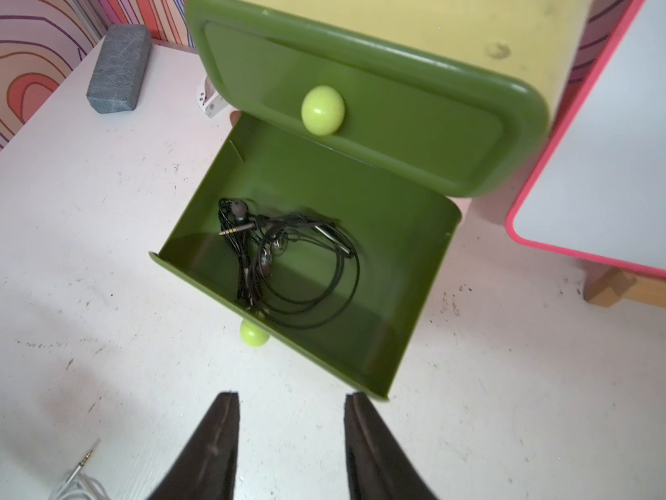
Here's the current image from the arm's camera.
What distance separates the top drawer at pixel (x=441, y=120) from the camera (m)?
0.14 metres
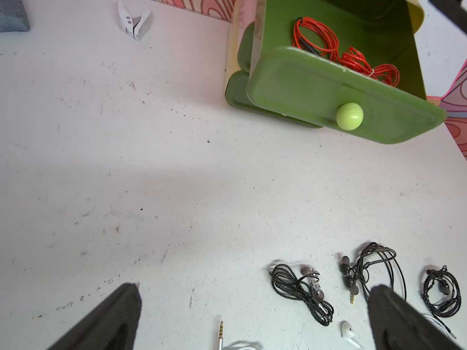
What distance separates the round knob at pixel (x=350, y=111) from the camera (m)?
0.21 metres
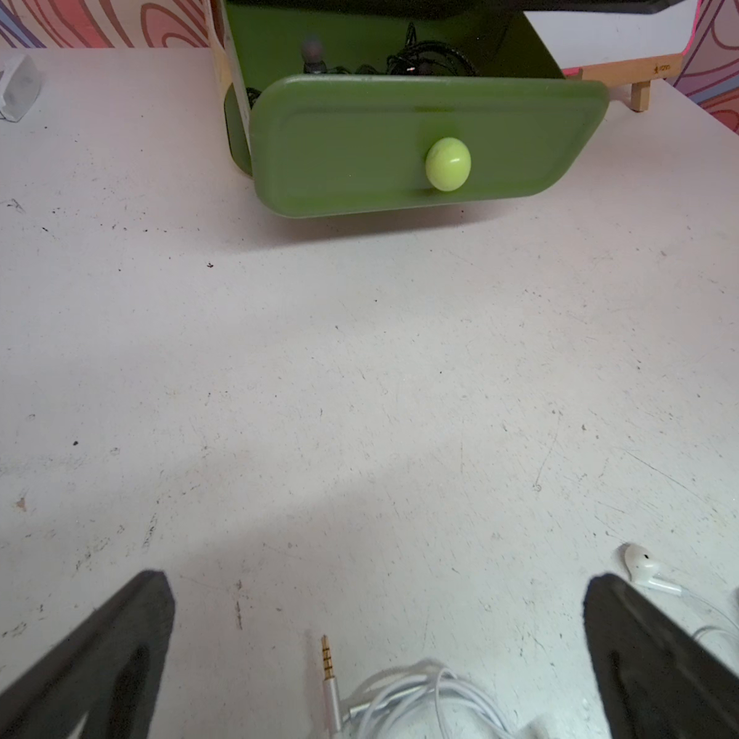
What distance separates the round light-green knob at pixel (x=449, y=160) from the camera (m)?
0.21 metres
